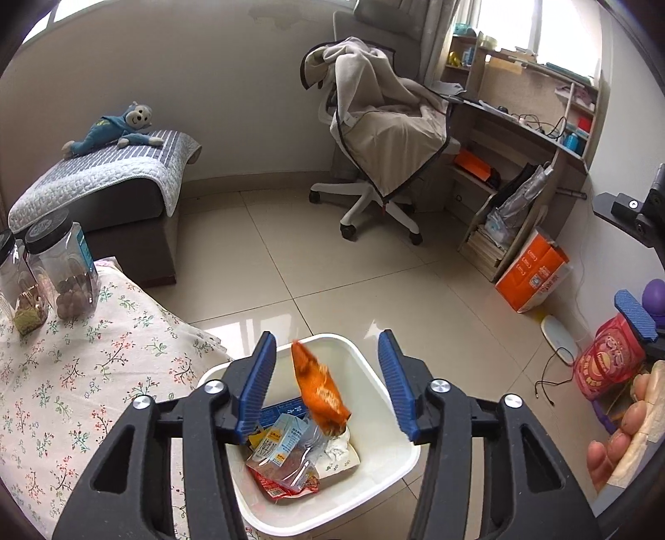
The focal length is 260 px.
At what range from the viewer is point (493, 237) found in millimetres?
992

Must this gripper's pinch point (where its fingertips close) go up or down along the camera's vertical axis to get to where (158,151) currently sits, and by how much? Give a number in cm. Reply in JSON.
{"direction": "up", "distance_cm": 37.3}

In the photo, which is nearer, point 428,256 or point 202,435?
point 202,435

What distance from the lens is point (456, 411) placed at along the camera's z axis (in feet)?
0.21

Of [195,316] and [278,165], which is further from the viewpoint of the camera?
[278,165]

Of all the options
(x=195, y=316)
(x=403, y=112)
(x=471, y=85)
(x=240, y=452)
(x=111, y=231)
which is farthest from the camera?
(x=471, y=85)

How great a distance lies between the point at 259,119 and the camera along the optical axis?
3.333 ft

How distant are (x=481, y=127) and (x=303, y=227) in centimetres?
119.4

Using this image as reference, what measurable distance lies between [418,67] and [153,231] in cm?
138.1

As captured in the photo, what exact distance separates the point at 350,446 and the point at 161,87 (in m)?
1.35

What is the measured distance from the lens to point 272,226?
1.02 metres

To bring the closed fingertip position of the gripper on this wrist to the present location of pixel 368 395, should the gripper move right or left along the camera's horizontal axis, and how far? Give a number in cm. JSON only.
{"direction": "right", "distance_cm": 5.6}

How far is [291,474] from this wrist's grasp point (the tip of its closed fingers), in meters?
0.33

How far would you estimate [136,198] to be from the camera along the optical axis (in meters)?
0.46

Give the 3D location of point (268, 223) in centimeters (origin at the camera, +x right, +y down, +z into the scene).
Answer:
(-24.4, -21.2, 102.8)

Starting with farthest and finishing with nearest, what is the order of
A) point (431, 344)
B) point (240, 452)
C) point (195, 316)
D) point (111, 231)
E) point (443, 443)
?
1. point (431, 344)
2. point (195, 316)
3. point (111, 231)
4. point (240, 452)
5. point (443, 443)

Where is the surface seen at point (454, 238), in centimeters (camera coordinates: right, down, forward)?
(69.0, -19.7, 126.2)

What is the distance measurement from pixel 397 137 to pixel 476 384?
79.9 cm

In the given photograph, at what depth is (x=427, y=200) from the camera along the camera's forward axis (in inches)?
54.34

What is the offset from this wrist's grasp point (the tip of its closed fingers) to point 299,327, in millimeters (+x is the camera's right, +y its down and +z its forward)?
(-75, 109, 553)

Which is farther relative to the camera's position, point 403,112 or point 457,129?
point 457,129

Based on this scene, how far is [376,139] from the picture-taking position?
711mm

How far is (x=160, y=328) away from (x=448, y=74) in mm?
1873

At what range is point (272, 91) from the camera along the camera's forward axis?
943 millimetres

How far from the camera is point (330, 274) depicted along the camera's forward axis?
2.840 feet

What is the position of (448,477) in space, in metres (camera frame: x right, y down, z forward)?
(0.029, 0.048, 0.041)

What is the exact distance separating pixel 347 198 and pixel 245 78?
813 millimetres
